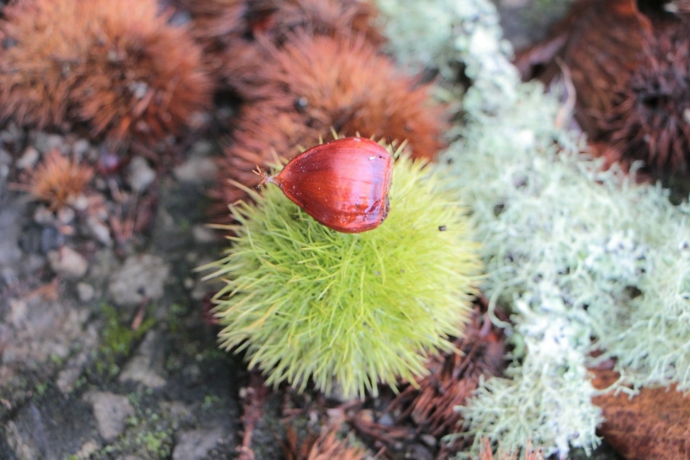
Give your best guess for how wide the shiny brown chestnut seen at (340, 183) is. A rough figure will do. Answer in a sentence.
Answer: I'd put it at 20 millimetres.
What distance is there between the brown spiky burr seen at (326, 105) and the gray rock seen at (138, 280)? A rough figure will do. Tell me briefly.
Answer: Around 75 millimetres, point to point.
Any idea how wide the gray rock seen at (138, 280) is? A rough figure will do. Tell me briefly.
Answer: Looks like 14 millimetres.
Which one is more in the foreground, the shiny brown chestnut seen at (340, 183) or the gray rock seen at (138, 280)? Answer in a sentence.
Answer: That's the shiny brown chestnut.
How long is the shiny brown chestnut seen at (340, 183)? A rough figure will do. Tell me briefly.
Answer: Estimated 29 millimetres.
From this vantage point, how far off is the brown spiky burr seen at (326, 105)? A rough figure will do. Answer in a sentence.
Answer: It's roughly 208 millimetres from the lens.
